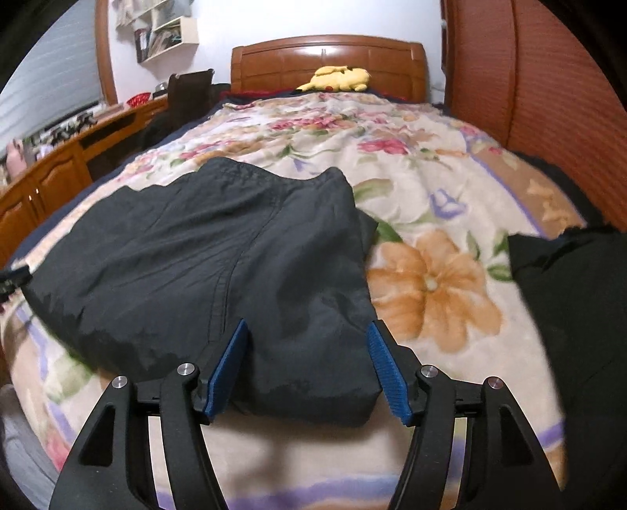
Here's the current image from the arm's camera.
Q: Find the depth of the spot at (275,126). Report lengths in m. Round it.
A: 0.79 meters
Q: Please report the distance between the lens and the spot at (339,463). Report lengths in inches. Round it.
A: 4 inches
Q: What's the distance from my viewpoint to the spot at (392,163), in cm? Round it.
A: 43 centimeters
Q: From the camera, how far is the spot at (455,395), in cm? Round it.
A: 6 centimeters
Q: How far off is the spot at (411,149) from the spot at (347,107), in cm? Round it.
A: 76 centimeters
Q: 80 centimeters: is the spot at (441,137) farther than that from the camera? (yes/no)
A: No
